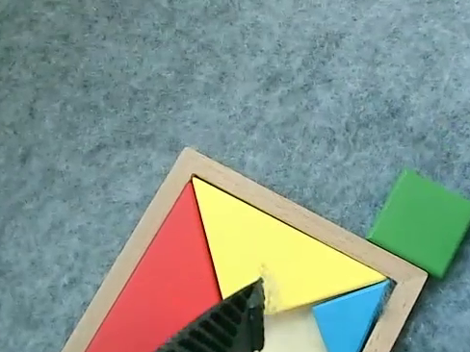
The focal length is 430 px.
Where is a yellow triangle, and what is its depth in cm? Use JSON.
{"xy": [270, 253], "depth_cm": 18.8}
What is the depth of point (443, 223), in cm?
18.4
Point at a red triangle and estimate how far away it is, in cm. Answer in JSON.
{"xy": [158, 298], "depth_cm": 18.8}
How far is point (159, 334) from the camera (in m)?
0.185
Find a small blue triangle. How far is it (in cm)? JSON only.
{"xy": [351, 321], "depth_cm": 17.9}
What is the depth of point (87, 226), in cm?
20.7
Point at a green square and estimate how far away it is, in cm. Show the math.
Pixel: (423, 223)
Opposite edges: (385, 204), (460, 242)
Apparent span = √((460 − 385)² + (242 − 204)²) = 84 px
Actual span ≈ 3.5 cm
Depth = focal length × actual span / apparent span = 430 × 3.5 / 84 = 17.9 cm
